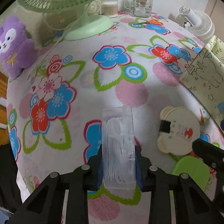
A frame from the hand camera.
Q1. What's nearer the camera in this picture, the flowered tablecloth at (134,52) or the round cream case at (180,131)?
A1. the round cream case

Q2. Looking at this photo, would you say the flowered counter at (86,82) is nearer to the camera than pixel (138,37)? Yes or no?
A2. yes

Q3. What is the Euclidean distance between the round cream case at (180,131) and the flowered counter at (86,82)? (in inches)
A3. 7.0 in

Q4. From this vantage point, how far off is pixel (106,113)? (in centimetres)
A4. 10.3 cm

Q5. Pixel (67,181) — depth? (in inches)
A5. 2.5 in

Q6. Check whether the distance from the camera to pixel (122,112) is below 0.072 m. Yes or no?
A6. no

